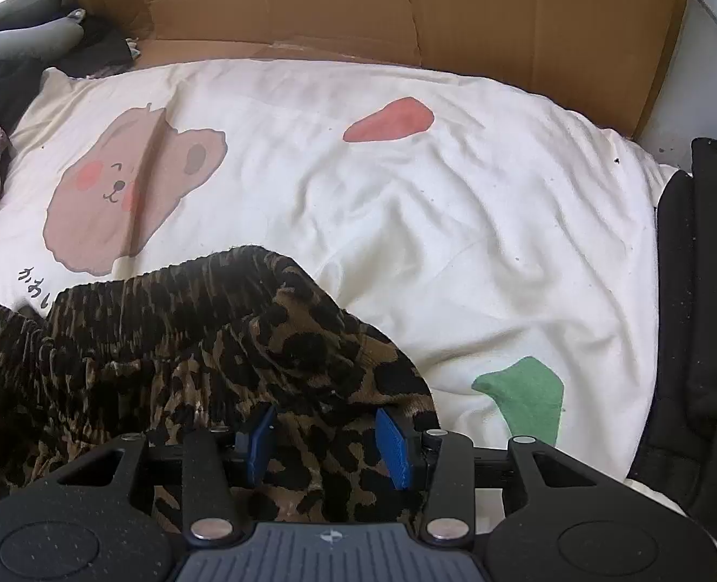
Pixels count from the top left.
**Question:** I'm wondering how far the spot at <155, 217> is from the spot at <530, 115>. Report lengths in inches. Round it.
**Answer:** 12 inches

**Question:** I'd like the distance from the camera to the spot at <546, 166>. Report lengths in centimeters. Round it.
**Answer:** 26 centimeters

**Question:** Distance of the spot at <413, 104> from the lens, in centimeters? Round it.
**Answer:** 32 centimeters

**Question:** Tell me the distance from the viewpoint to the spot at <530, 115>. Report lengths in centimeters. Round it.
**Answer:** 29 centimeters

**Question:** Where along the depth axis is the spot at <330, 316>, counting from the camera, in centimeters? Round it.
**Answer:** 15 centimeters

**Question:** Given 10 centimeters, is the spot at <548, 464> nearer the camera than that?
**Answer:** Yes

